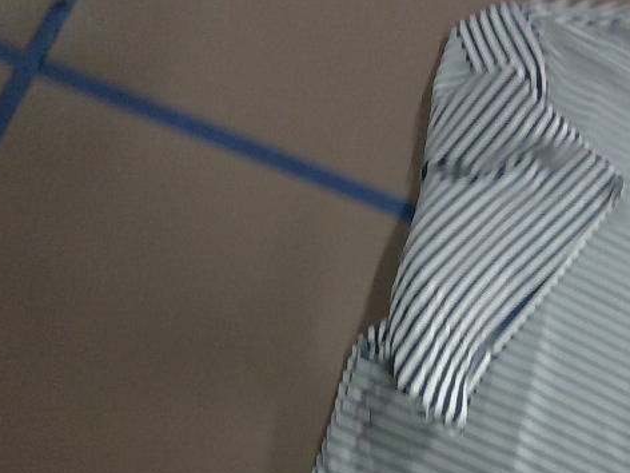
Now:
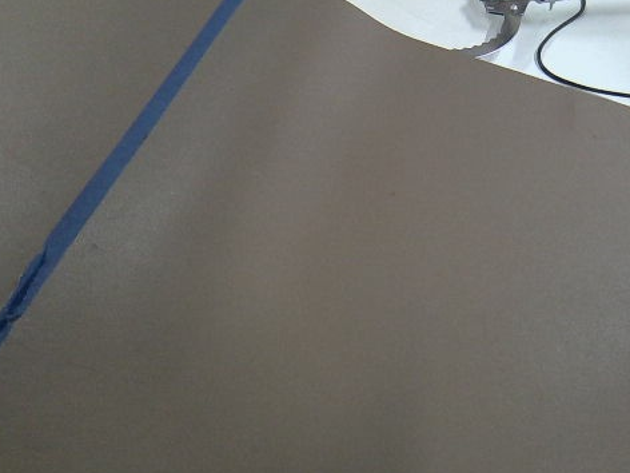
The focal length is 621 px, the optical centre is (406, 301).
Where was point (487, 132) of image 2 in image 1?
out of view
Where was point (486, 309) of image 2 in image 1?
out of view
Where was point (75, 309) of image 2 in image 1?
out of view
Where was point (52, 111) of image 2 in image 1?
out of view
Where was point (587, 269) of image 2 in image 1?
out of view
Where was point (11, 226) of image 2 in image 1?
out of view
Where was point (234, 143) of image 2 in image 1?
out of view
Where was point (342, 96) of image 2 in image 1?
out of view
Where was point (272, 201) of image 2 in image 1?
out of view
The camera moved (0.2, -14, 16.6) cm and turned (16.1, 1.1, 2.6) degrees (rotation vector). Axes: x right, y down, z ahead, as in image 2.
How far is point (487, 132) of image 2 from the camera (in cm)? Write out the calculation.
Match in image 1: out of view, so can't triangulate
Estimated depth ≈ 33.0 cm
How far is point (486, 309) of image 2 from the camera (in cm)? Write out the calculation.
Match in image 1: out of view, so can't triangulate
Estimated depth ≈ 27.3 cm
